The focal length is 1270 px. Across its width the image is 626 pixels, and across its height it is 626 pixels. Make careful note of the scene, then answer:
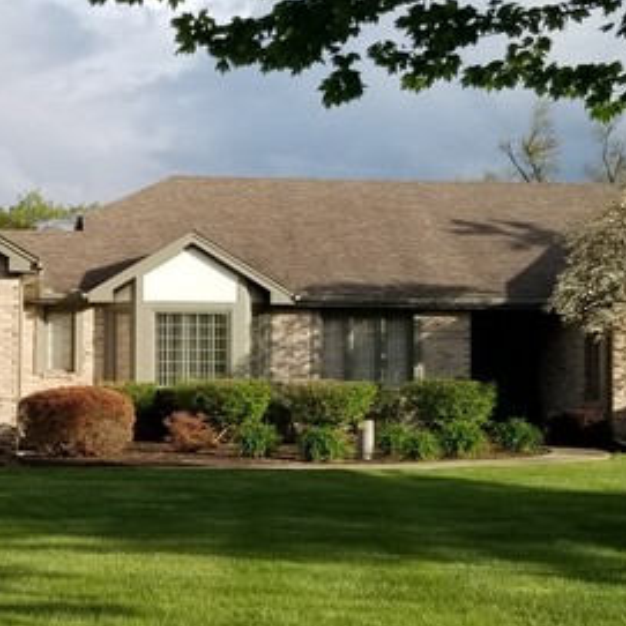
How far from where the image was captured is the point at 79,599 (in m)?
8.19

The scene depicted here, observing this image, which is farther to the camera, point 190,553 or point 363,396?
point 363,396

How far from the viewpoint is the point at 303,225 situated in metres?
32.1

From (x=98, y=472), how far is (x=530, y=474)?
6826mm

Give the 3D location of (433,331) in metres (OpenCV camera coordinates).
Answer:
(2.73, 0.45, 29.52)

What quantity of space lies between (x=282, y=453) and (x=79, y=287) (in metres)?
7.41

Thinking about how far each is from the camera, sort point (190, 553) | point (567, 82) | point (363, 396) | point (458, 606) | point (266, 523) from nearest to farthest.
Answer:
point (567, 82) < point (458, 606) < point (190, 553) < point (266, 523) < point (363, 396)

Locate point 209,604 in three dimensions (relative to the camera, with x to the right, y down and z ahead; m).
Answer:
(-0.67, 1.88, 8.10)

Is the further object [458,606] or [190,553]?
[190,553]

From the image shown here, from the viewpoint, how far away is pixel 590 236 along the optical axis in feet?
90.3

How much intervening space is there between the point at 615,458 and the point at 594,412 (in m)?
4.87

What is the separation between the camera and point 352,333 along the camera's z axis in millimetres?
29236

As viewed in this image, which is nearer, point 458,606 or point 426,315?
point 458,606

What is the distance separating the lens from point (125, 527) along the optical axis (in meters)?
12.3

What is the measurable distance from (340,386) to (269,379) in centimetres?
320

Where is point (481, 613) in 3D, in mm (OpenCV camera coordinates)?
(1056, 1890, 7999)

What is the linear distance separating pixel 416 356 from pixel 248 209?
249 inches

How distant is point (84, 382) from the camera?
1131 inches

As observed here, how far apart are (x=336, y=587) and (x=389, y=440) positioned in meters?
15.0

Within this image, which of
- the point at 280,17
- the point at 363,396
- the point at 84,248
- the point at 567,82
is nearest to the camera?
the point at 280,17

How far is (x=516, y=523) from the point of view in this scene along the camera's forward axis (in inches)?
518

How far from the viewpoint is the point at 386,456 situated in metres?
23.8

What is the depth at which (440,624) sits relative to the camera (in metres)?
7.56
